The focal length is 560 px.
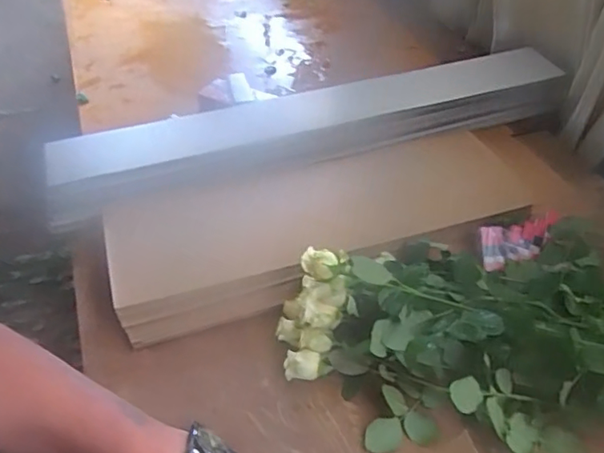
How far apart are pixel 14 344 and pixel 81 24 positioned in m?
1.087

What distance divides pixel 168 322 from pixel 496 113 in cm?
73.6

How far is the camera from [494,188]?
2.958 feet

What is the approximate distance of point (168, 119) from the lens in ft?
3.346

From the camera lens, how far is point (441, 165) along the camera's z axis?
3.127 ft

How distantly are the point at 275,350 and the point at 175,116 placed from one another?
1.677ft

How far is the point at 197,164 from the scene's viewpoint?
3.061 feet

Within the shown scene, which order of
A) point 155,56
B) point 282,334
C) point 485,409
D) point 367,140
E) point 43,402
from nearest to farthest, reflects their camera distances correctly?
1. point 43,402
2. point 485,409
3. point 282,334
4. point 367,140
5. point 155,56

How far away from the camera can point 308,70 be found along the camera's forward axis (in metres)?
1.225

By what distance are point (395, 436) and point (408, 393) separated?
5.7cm

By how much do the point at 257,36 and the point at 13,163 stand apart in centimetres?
126.2

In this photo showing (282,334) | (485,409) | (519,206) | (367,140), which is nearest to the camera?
(485,409)

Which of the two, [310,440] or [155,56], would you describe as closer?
[310,440]

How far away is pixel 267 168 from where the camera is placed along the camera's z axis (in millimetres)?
923

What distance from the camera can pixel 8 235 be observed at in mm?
1773

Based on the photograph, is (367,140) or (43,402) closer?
(43,402)

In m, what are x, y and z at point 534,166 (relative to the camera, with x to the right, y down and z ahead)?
(0.398, -0.102, 0.952)

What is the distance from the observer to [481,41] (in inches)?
51.47

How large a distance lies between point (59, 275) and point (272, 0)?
1036 millimetres

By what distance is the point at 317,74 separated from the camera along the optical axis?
3.974ft

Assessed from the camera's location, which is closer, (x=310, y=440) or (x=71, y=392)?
(x=71, y=392)

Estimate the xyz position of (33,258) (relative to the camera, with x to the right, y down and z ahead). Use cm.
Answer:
(-84.0, 10.1, 174.1)

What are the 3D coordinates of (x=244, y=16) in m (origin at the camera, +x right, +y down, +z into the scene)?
(-0.137, -0.502, 1.328)
